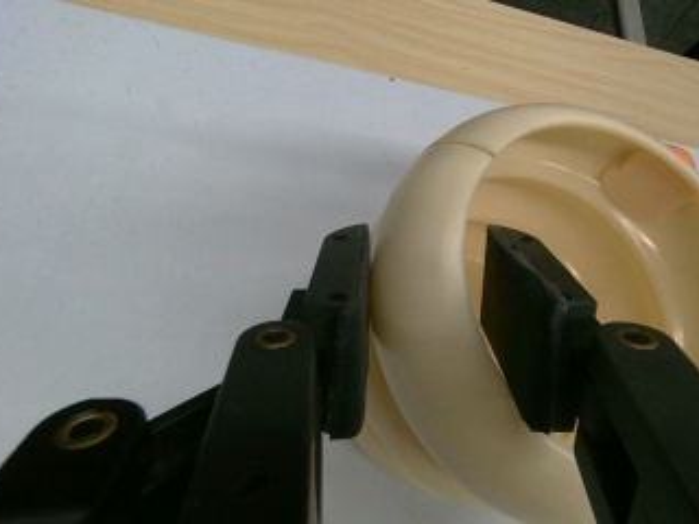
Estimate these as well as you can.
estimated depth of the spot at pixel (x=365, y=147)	20.9 centimetres.
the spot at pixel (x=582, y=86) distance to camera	27.9 centimetres.
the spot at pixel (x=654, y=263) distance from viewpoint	15.7 centimetres.
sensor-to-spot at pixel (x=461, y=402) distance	8.7 centimetres.
